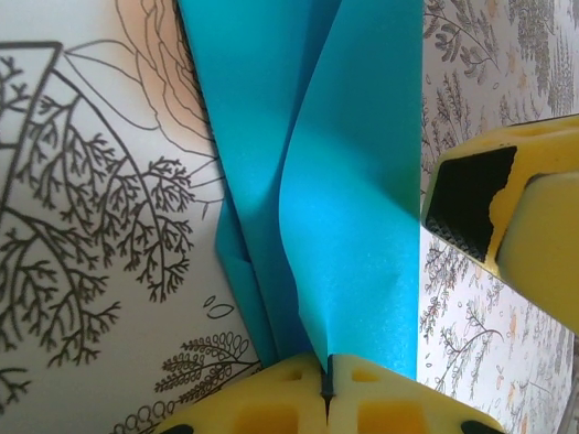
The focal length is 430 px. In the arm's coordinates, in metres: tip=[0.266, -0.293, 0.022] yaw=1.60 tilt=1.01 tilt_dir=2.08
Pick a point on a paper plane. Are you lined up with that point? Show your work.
Paper plane: at (336, 174)
Spot straight below the gripper: (294, 367)
Error right in the image ≈ 0.000 m
Error up in the image ≈ 0.044 m
Image right, in the arm's axes = (cos(yaw), sin(yaw)) = (cos(1.60), sin(1.60)) = (-0.029, 1.000)
Image up, in the arm's axes = (-sin(yaw), cos(yaw)) = (-1.000, -0.029)
Move = error right × image right + error up × image up = 0.000 × (-0.029, 1.000) + 0.044 × (-1.000, -0.029) = (-0.044, -0.001) m
New position = tip + move = (0.266, -0.293) + (-0.044, -0.001) = (0.222, -0.294) m
Distance to move = √((-0.044)² + (-0.001)²) = 0.044 m
Lined up (within 0.02 m)? 0.044 ≥ 0.02, so no
